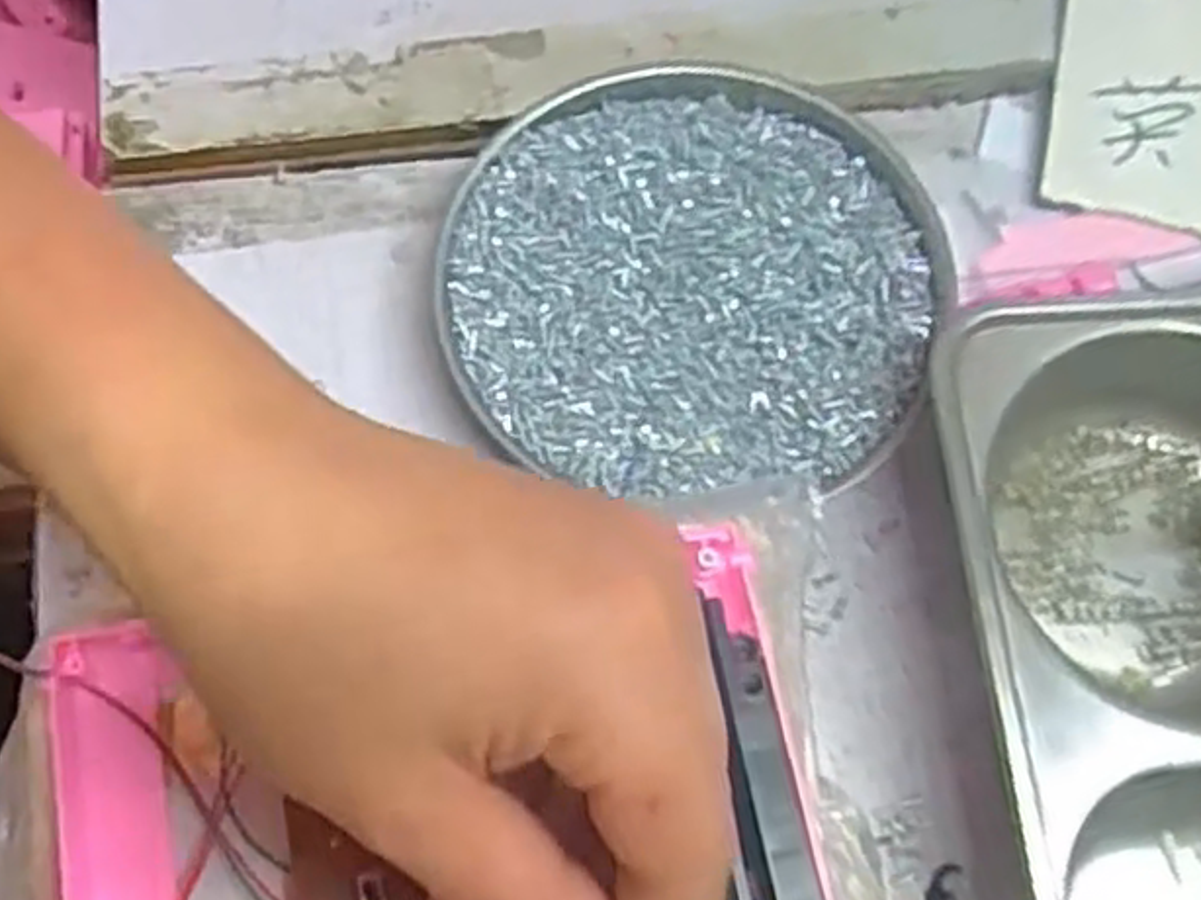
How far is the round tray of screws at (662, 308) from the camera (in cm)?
34.5
